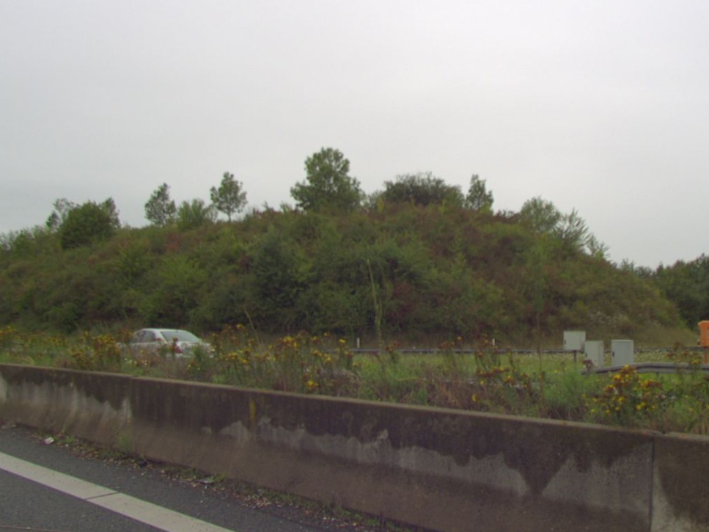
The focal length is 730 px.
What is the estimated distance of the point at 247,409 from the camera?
6424 millimetres

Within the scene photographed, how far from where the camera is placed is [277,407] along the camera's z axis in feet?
20.2

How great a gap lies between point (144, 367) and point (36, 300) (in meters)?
75.3

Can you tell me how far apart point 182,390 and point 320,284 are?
52134mm

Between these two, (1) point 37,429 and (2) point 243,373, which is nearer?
(2) point 243,373

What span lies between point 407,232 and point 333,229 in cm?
1159

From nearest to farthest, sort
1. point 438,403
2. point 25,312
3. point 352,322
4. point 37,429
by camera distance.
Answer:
point 438,403
point 37,429
point 352,322
point 25,312

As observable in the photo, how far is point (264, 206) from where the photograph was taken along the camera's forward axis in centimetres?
7733

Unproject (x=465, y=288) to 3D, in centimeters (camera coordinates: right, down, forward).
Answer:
(912, 181, 6000)

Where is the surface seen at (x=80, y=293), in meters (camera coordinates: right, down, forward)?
(-26.17, 2.63, 70.83)

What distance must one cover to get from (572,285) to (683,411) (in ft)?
206

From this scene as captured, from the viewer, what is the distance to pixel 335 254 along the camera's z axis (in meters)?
60.2

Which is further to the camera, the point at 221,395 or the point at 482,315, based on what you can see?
the point at 482,315

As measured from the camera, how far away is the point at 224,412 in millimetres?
6691

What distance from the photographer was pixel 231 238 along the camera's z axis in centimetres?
7402

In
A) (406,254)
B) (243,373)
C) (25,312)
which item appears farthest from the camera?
(25,312)

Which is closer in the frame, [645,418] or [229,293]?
[645,418]

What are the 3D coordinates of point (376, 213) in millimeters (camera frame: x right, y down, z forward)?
(2254, -5157, 75085)

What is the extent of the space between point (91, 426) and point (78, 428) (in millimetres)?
350

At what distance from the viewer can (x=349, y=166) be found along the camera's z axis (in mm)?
77552

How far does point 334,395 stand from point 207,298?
2197 inches

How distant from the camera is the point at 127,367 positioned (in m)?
9.27

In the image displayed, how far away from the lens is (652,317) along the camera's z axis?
69.7 m
